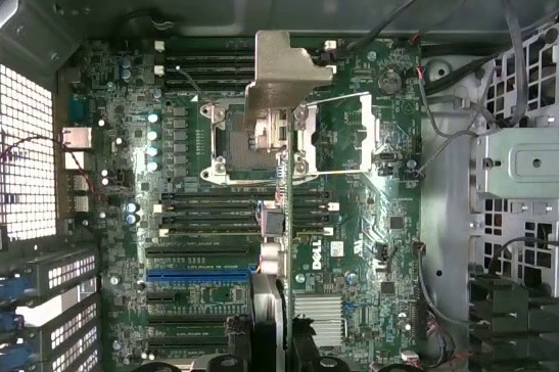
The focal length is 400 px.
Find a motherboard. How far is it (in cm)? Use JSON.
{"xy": [182, 211], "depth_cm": 35.0}
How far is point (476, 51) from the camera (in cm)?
36.2
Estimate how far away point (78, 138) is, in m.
0.321
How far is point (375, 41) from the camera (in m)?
0.348
